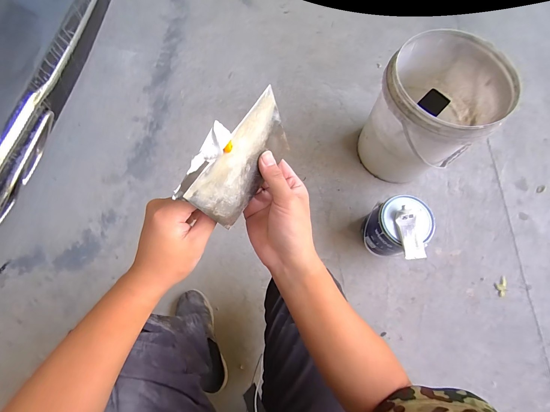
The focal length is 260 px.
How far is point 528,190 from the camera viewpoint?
0.92 m

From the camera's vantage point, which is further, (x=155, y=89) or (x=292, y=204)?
(x=155, y=89)

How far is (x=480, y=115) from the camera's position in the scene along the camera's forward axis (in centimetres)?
73.5

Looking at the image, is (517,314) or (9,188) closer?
(9,188)

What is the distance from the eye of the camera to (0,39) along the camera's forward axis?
1.419 feet

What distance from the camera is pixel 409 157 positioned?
29.08 inches

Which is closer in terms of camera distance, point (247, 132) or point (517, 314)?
point (247, 132)

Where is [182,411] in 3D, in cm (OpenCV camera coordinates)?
(-12.1, 26.9, 34.4)

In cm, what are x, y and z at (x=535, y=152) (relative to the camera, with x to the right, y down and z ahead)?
(95.6, -19.7, 96.2)

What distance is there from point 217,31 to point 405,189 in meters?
0.98

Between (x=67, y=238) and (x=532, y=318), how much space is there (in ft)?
4.73

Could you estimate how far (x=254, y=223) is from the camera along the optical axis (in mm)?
313

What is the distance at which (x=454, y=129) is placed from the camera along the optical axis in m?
0.58

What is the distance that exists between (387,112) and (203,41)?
0.82m

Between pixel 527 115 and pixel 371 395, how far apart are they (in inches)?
50.05

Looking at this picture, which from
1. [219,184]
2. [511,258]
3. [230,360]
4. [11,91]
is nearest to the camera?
[219,184]

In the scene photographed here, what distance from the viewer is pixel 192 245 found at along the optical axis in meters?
0.28

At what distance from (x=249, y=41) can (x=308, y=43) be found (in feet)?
0.82

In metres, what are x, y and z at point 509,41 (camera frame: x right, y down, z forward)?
(1.020, -0.715, 1.142)

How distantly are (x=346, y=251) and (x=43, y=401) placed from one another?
72.5 cm

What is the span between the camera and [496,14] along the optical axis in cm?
111.9

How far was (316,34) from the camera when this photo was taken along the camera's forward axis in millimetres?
1128

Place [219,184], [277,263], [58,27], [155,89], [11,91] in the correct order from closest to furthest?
[219,184], [277,263], [11,91], [58,27], [155,89]
